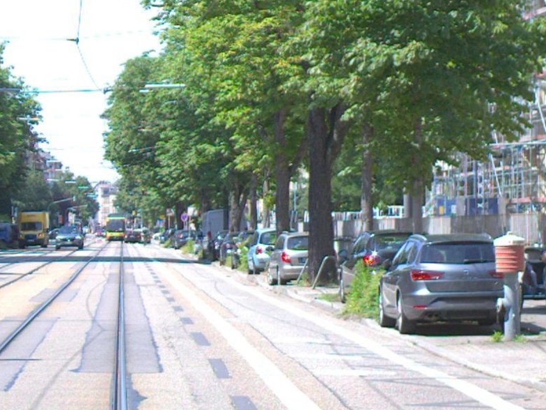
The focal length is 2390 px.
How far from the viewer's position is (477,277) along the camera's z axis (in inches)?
1336

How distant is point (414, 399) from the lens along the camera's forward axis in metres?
20.5

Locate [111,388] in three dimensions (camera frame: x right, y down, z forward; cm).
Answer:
(-143, 161, 2112)

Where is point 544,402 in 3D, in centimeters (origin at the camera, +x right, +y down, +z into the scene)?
(238, 172, 2105)

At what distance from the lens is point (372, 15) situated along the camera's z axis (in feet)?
132

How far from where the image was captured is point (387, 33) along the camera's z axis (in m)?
40.0

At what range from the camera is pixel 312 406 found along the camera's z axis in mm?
19688

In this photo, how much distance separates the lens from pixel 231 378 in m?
22.9

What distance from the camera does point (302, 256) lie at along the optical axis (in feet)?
210

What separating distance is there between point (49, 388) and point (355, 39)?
20.0 meters

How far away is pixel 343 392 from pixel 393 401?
99cm

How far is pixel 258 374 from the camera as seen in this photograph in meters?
23.4

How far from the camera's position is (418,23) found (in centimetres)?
3958

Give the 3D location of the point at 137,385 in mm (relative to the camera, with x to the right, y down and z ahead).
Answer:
(-1267, 1682, 22351)
